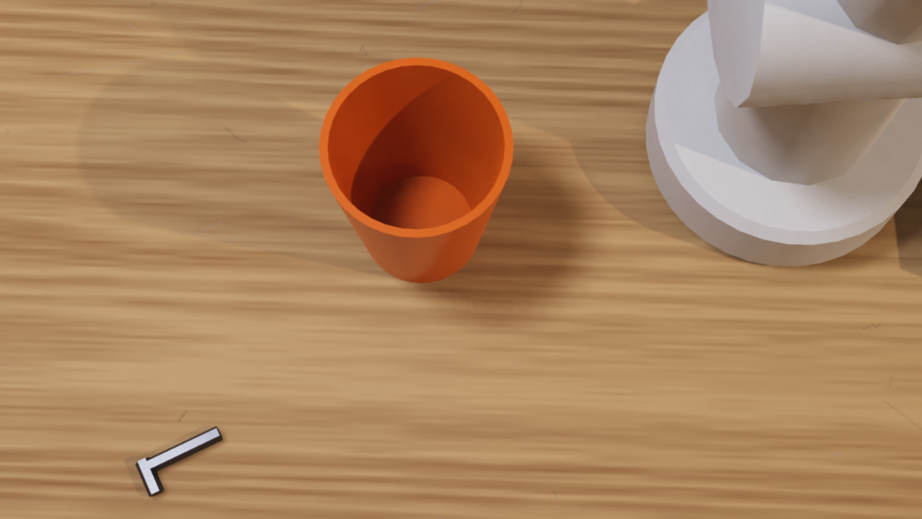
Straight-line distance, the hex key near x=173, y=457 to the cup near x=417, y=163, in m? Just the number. 0.149
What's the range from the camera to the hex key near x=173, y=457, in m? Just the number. 0.539
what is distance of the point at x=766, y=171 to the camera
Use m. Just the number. 0.539
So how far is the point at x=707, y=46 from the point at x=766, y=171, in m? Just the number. 0.058
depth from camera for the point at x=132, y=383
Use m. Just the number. 0.553
